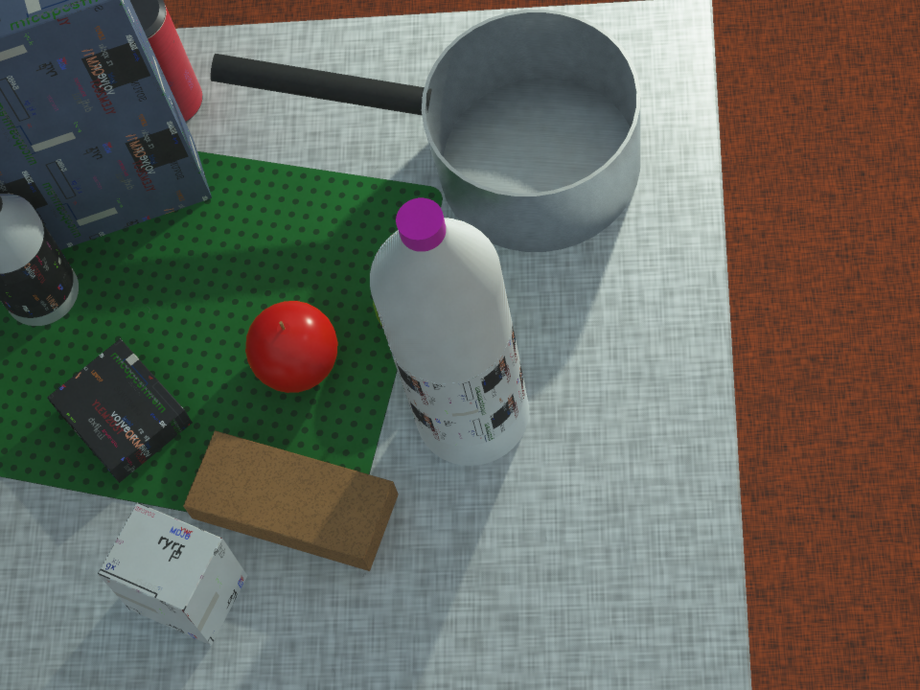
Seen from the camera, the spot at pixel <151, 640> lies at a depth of 1.44 m.
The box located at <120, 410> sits 1.49 m from the camera.
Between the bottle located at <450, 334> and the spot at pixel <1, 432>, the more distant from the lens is the spot at pixel <1, 432>.
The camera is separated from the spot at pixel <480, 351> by 1.31 m.
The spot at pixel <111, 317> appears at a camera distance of 1.56 m.
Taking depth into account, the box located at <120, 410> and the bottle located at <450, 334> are 0.35 m apart.
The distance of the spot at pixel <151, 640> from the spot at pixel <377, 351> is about 0.28 m.
